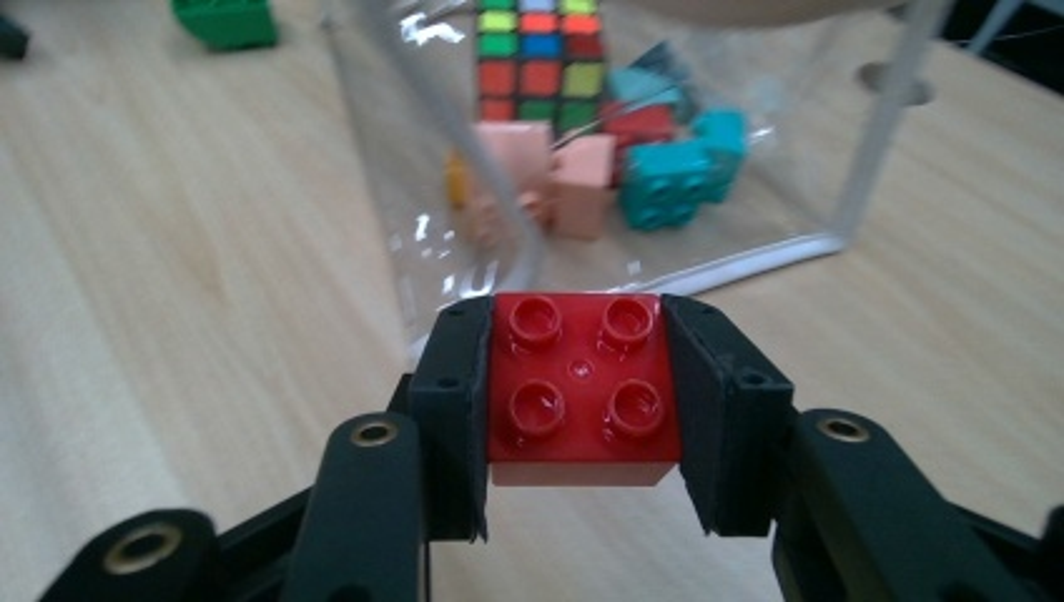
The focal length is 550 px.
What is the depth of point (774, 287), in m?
0.237
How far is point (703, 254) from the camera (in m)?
0.244
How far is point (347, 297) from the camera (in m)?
0.214
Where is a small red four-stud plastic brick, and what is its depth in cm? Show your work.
Location: (580, 407)
Endpoints: (583, 294), (583, 482)
Span in pixels = 482 - 294 = 188 px
Actual span ≈ 3.4 cm
Distance = focal length * actual span / span in pixels = 550 * 3.4 / 188 = 9.9 cm
